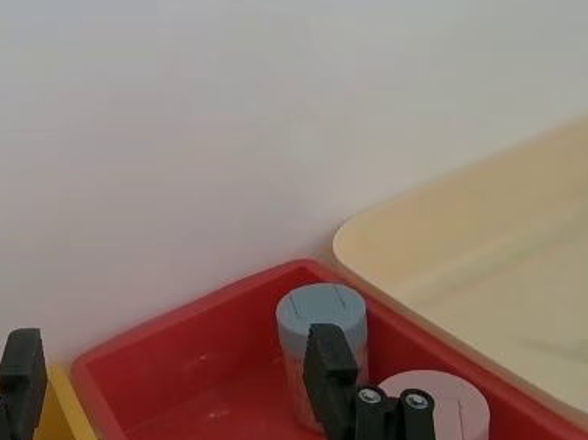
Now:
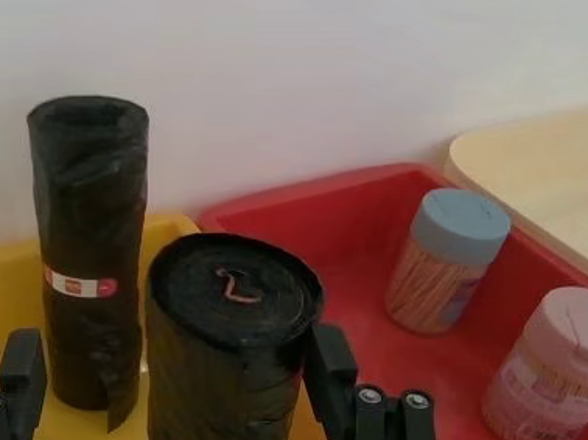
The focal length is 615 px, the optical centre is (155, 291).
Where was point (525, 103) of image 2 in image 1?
[415, 169]
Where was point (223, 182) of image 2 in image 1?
[93, 327]
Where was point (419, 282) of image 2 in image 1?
[302, 384]
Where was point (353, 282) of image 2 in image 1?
[267, 389]
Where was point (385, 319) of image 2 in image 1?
[294, 424]
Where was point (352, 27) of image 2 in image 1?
[156, 167]
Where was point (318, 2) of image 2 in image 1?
[107, 159]
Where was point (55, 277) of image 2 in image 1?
out of view
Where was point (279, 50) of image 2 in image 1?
[88, 207]
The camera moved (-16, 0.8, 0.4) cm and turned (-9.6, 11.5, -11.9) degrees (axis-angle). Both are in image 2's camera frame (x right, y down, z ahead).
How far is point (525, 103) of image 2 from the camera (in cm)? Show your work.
Same point in image 1: (415, 169)
Lens distortion: small
Without the rotation = (415, 169) rotated by (9.6, -11.5, 11.9) degrees = (316, 113)
Parallax in x = 316 - 525 = -209 px
Pixels from centre = 316 - 155 = 161 px
Depth = (focal length · move right - pixels from centre · move ahead) / parallax = (615 · (-16) - 161 · 0.4) / (-209) = (-9840 - 64.4) / (-209) = -9904.4 / (-209) = 47.4 cm
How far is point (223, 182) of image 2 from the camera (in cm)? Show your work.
Same point in image 1: (93, 327)
Lens distortion: small
Without the rotation = (93, 327) rotated by (9.6, -11.5, 11.9) degrees = (-32, 196)
Parallax in x = -32 - 223 = -255 px
Pixels from centre = -32 - 155 = -187 px
Depth = (focal length · move right - pixels from centre · move ahead) / parallax = (615 · (-16) - (-187) · 0.4) / (-255) = (-9840 - (-74.8)) / (-255) = -9765.2 / (-255) = 38.3 cm
